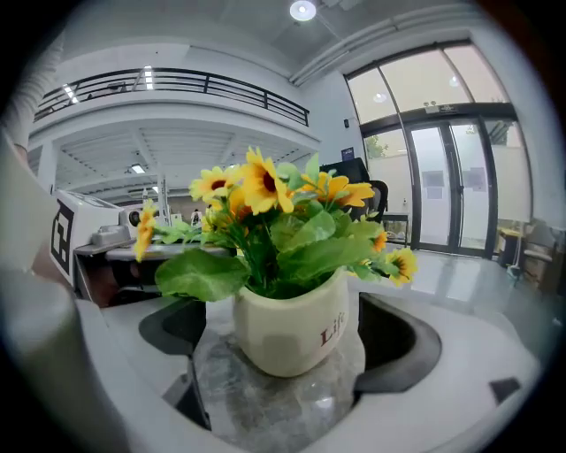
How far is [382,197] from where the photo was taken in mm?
587
